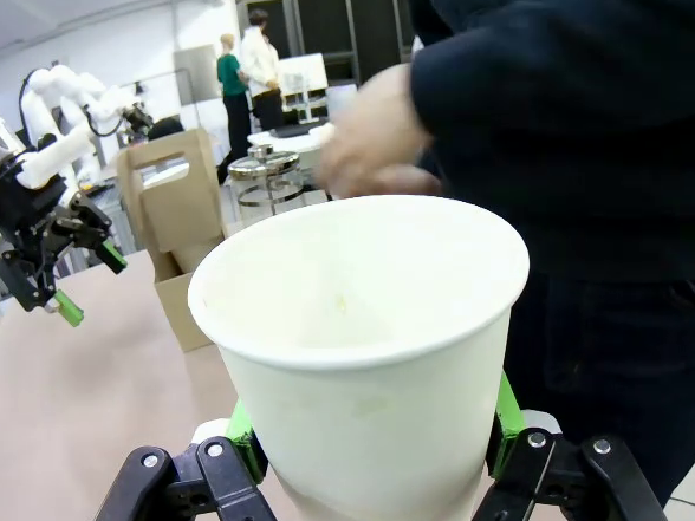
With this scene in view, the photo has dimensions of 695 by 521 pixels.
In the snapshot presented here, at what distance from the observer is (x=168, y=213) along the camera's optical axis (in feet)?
1.59

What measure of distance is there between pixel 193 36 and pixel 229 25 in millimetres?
542

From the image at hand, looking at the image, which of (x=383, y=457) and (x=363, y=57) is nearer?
(x=383, y=457)

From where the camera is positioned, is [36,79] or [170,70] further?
[170,70]

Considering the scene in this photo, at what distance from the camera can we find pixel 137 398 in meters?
0.40

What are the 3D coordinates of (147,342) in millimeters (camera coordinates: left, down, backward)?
(248, 99, -488)

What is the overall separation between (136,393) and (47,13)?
562.5 centimetres

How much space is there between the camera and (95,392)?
0.41 meters

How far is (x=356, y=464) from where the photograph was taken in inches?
3.30

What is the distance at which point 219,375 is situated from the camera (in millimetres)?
418

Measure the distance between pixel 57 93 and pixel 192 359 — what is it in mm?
2002

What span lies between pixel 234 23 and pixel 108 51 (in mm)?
1829

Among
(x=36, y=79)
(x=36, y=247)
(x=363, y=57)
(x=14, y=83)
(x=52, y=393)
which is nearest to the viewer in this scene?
(x=36, y=247)

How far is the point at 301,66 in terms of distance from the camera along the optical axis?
14.633ft

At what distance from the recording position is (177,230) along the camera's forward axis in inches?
19.78

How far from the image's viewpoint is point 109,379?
16.77 inches

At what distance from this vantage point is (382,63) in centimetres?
627.7

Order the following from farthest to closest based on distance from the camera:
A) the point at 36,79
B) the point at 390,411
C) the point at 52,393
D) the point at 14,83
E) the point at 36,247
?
the point at 14,83 > the point at 36,79 > the point at 52,393 > the point at 36,247 > the point at 390,411

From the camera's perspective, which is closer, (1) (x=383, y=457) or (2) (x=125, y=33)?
(1) (x=383, y=457)

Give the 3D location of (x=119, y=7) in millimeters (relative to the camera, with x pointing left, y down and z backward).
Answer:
(3112, -3458, -4569)

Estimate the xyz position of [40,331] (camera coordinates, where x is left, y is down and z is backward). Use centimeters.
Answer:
(48.0, 10.7, -54.7)

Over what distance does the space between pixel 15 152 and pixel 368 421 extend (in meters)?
0.44

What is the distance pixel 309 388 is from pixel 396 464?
29 mm
